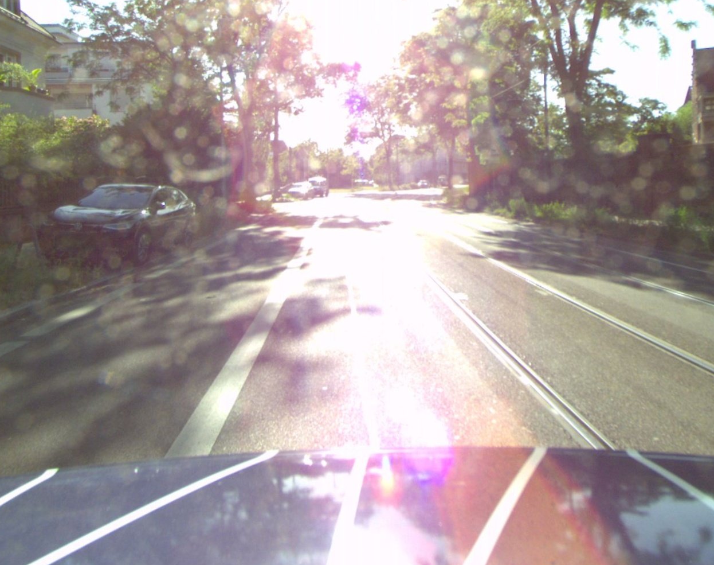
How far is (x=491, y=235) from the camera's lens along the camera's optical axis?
15276 mm

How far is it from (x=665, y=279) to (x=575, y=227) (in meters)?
6.83

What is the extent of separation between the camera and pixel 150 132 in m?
26.5

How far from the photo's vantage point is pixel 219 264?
37.0 ft

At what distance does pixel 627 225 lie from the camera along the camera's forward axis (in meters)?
12.8

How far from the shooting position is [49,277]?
26.8ft

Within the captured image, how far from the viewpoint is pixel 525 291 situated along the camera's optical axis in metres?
7.78

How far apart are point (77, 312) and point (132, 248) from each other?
108 inches

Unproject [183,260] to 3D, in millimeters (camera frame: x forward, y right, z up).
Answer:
(12091, -3963, 561)

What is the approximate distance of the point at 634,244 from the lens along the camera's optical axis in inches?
471

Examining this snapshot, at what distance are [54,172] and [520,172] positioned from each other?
77.7 feet

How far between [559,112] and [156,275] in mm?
42029

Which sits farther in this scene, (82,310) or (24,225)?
(24,225)

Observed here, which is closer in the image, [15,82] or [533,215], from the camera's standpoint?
[533,215]

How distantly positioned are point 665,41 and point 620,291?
42.9 feet

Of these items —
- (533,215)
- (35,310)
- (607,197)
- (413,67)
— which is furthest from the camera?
(413,67)

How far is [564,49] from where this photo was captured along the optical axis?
1358 cm

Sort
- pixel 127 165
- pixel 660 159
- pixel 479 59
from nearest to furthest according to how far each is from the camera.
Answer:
pixel 660 159 → pixel 479 59 → pixel 127 165

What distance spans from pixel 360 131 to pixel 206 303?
65.8 metres

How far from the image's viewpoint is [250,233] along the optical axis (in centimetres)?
1752

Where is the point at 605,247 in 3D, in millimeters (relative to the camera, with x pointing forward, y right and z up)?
(12279, 5877, 868)

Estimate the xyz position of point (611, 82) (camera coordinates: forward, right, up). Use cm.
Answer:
(4017, 2093, 1628)

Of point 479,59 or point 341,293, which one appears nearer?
point 341,293
